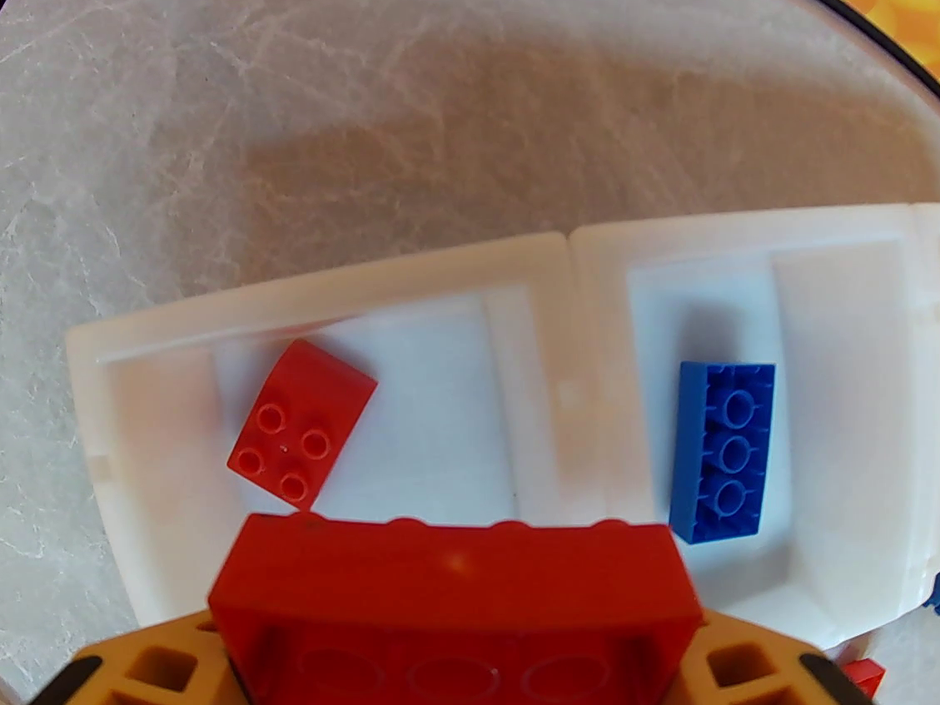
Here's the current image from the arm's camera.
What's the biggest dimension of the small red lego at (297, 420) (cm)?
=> 5.1 cm.
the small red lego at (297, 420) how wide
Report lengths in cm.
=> 3.2 cm.
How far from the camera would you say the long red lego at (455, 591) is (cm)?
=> 6.4 cm.
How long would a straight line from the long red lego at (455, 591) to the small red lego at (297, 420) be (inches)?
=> 4.7 in.
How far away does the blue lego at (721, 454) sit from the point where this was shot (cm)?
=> 17.3 cm.
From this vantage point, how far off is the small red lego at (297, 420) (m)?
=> 0.174 m.
